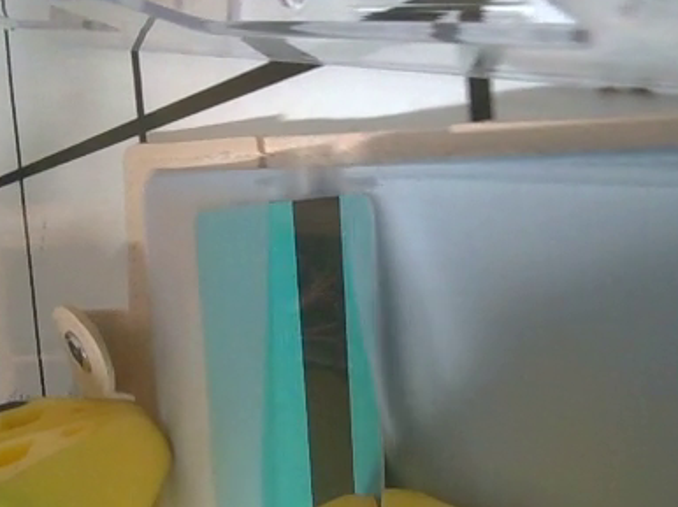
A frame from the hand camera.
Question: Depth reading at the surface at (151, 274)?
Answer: about 0.151 m

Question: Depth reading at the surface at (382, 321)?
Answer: about 0.095 m

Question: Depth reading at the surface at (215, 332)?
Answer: about 0.129 m

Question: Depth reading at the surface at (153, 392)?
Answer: about 0.157 m

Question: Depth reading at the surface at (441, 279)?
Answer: about 0.086 m

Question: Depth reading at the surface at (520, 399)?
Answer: about 0.078 m

